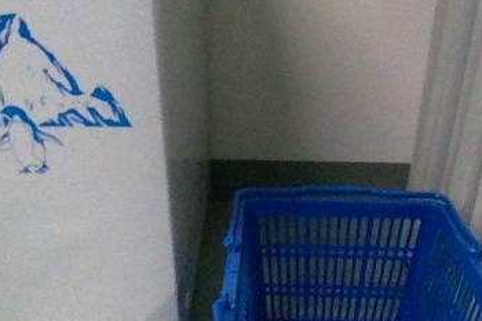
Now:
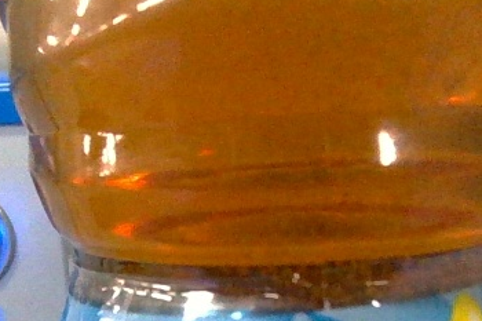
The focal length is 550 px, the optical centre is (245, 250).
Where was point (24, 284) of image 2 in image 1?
out of view
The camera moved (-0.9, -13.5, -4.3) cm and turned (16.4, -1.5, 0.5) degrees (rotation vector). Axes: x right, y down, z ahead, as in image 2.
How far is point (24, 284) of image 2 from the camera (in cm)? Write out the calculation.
Match in image 1: out of view, so can't triangulate
Depth ≈ 29.1 cm
